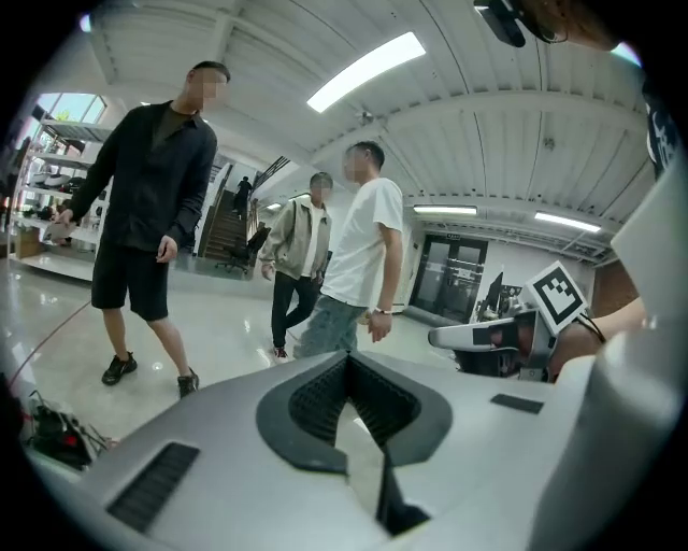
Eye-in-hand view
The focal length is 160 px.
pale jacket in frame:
true
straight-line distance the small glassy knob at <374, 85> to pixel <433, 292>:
small glassy knob not found
